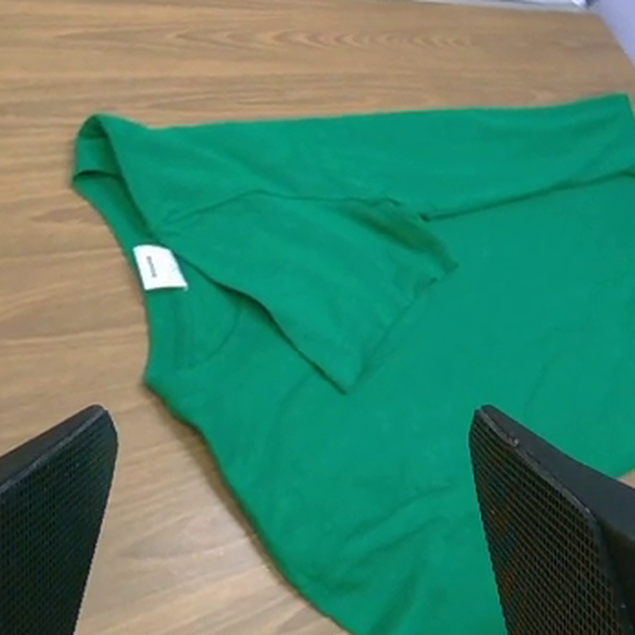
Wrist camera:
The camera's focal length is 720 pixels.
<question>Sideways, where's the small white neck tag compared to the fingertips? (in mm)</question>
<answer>99 millimeters to the left.</answer>
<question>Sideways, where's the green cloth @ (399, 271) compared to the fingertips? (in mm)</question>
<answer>71 millimeters to the right.</answer>
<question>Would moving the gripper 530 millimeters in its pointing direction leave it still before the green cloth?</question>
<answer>No.</answer>
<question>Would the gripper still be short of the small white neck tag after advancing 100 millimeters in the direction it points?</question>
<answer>Yes.</answer>
